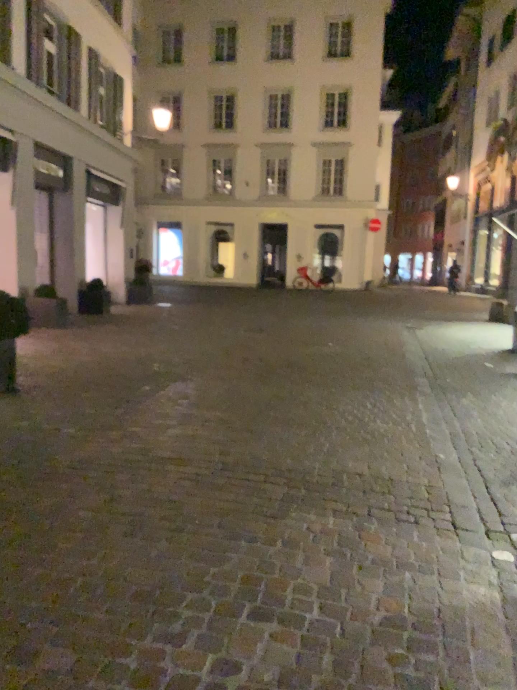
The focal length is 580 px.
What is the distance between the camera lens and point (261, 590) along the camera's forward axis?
235 centimetres

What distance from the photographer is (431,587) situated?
2.45 meters

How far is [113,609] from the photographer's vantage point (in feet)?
7.25

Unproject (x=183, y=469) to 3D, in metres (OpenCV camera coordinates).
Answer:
(-0.47, 0.82, 3.62)

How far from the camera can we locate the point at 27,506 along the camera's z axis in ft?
10.1

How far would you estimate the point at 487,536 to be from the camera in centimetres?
294

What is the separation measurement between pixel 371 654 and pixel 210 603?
0.63 meters

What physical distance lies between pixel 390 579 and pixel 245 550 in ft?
2.17

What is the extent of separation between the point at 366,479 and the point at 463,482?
0.63 m

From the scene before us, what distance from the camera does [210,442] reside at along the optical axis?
4.12m

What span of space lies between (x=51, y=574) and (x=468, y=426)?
3.53 meters

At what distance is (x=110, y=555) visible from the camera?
102 inches

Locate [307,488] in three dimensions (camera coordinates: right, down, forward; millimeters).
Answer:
(293, 888, 3412)

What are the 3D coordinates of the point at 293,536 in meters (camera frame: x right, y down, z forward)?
(0.18, 0.97, 2.82)

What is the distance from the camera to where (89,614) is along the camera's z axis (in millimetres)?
2176

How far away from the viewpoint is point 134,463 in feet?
12.1
